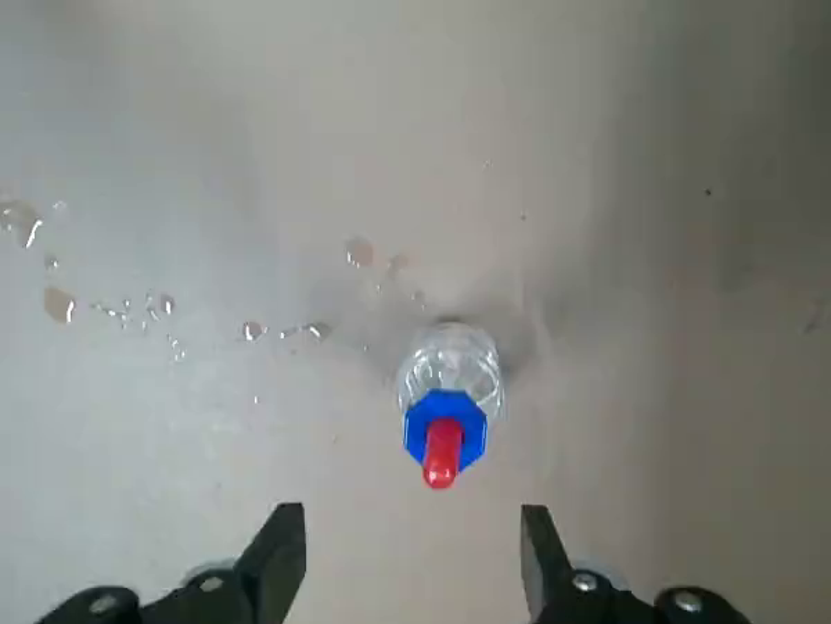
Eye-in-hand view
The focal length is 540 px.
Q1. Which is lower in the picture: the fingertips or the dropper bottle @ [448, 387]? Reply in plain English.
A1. The fingertips are lower in the picture.

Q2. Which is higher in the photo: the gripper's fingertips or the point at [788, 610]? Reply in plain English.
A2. The gripper's fingertips are higher in the photo.

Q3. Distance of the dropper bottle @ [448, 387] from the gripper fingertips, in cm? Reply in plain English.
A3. Measured at the fingertips, my distance to the dropper bottle @ [448, 387] is 9.4 centimetres.

